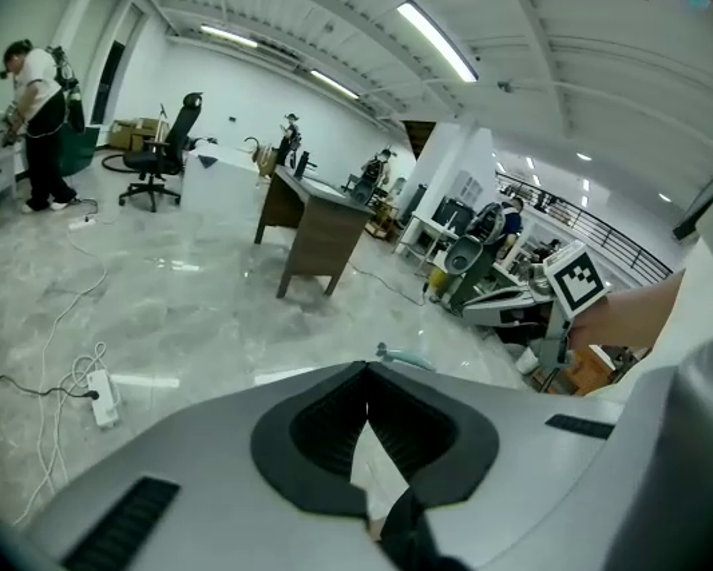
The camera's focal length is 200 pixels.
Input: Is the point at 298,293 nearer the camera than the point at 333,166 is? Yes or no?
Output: Yes.
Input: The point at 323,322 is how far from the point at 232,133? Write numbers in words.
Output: Five hundred seven centimetres.
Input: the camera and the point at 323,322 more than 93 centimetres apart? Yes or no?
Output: Yes.
